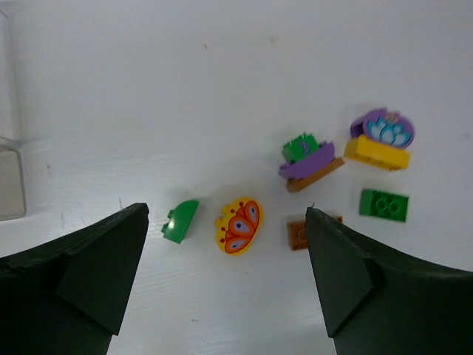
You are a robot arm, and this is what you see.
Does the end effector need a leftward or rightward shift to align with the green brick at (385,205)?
right

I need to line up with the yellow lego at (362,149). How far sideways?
right by 146 millimeters

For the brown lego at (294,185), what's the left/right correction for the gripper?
right by 68 millimeters

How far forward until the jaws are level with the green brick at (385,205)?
108 millimeters

